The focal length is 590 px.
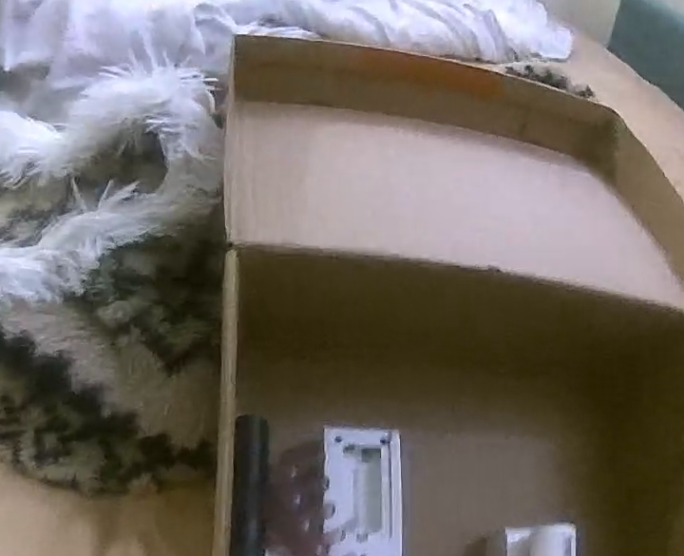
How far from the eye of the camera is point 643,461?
34.4cm

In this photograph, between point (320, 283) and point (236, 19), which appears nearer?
point (320, 283)

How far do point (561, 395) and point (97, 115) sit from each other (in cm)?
33.5

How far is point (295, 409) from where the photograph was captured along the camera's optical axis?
1.074 ft

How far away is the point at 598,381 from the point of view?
388 millimetres

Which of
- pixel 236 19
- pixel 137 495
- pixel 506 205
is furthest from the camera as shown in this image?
pixel 236 19

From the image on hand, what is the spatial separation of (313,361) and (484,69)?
24.4 cm

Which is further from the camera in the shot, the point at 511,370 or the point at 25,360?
the point at 511,370

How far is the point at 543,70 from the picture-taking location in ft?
1.50

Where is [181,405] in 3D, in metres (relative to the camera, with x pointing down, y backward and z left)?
(0.065, -0.288, 0.082)

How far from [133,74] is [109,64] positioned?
0.18m

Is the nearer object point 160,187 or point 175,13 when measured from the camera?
point 160,187

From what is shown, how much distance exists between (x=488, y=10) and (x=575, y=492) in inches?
40.70

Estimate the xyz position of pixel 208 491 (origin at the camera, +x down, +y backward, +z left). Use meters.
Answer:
(0.121, -0.309, 0.074)

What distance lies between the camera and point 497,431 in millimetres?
349

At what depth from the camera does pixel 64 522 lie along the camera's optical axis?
0.27 meters

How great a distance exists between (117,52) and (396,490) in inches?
16.33

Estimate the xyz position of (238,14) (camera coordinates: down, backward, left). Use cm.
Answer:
(-42.6, -86.3, 13.2)

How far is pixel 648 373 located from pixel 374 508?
0.21 metres

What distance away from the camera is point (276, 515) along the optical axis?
275 mm

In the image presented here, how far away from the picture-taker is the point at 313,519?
0.909 ft

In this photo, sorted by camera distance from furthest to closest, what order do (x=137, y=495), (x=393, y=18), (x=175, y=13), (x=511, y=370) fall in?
1. (x=393, y=18)
2. (x=175, y=13)
3. (x=511, y=370)
4. (x=137, y=495)

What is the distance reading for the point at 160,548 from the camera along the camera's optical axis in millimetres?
276
